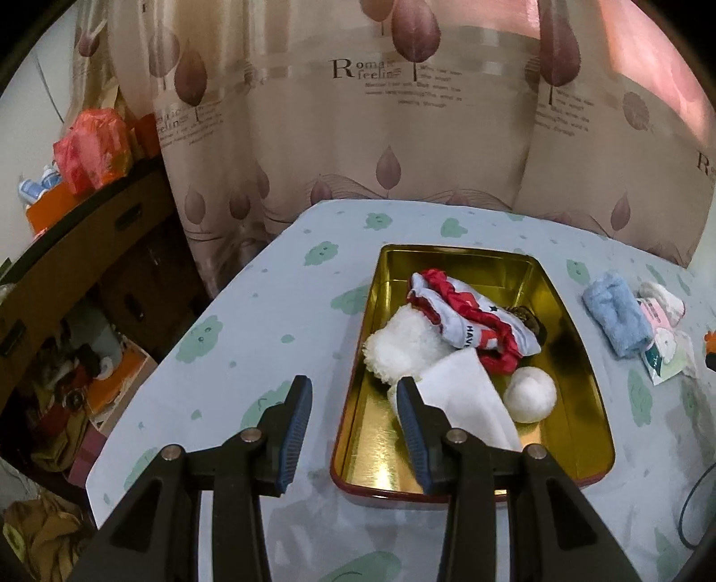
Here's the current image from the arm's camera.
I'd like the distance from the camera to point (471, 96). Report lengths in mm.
Roughly 319 mm.
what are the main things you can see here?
there's a gold tray holding white fluffy things and cloths, a blue towel, a light blue table covering, a printed curtain, a dark wooden piece of furniture with a red bag on it, and black gripper fingers.
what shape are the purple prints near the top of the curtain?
they're leaf shaped, with a pointed tip and a thin stem.
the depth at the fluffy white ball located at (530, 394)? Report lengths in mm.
Roughly 154 mm.
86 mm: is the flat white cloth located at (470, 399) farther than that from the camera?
Yes.
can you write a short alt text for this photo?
two black robot grippers reach toward a shiny container of soft items on a table in front of a patterned curtain.
